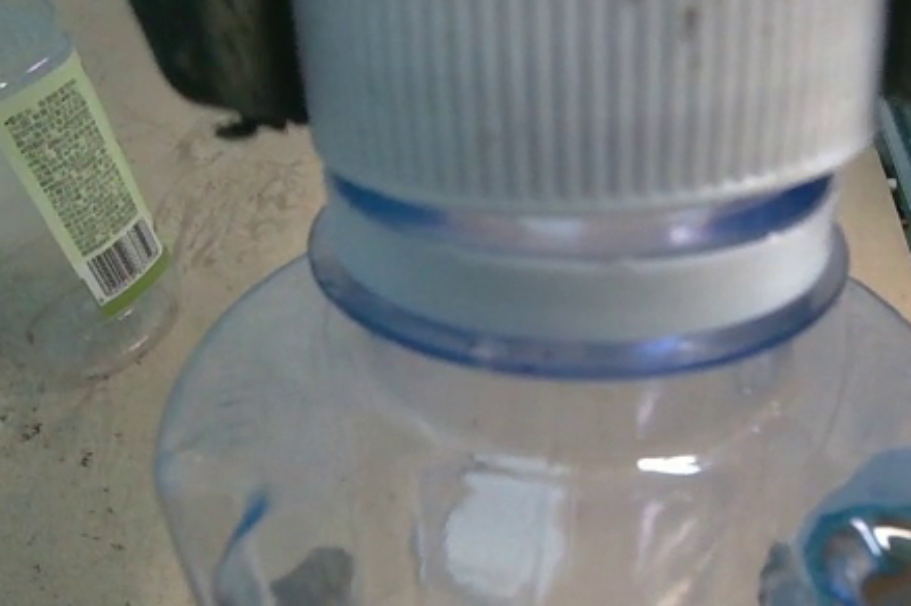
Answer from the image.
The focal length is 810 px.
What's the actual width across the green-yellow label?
0.031 m.

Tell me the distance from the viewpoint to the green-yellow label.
0.233 m.

